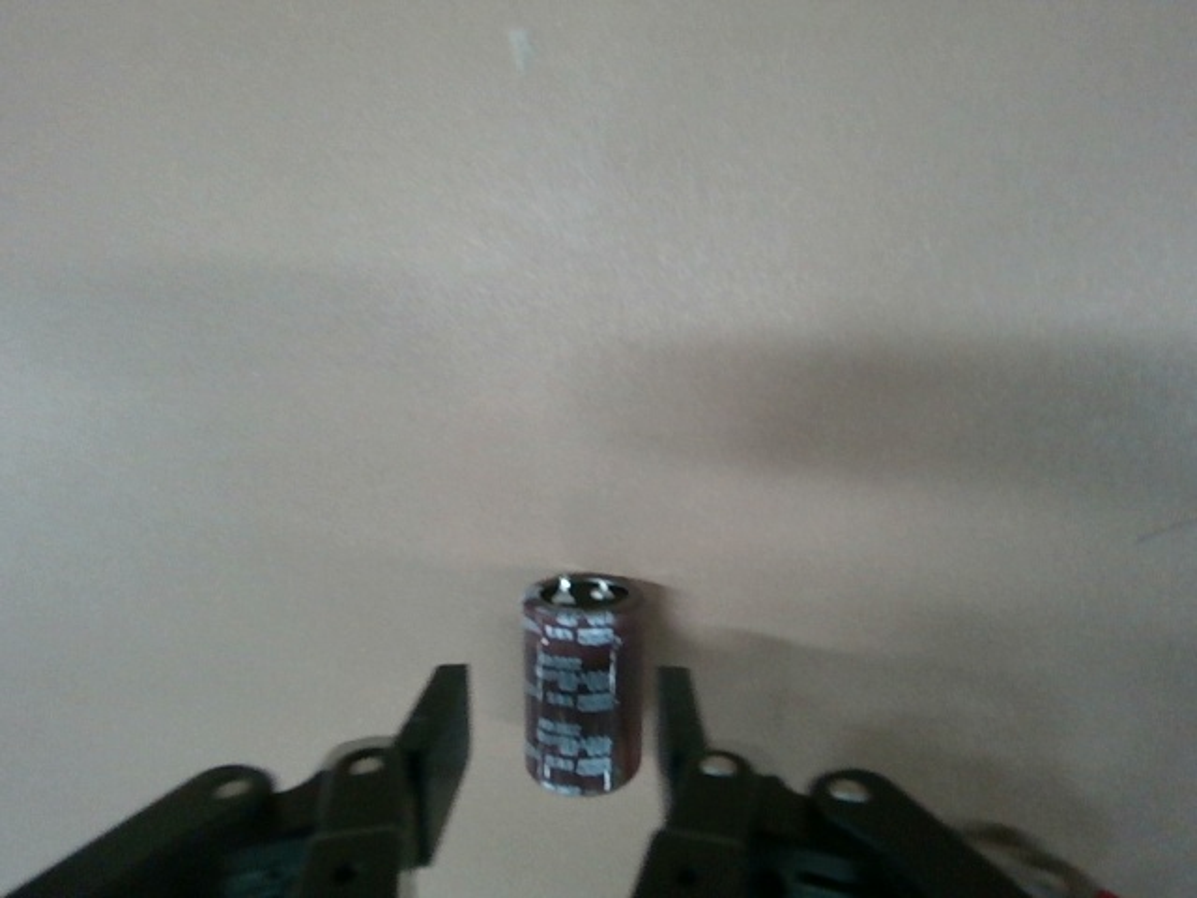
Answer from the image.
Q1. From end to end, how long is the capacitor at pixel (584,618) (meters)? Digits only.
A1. 0.051

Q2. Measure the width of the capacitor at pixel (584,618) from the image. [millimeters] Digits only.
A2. 27

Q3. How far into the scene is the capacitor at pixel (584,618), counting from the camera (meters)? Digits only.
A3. 0.164

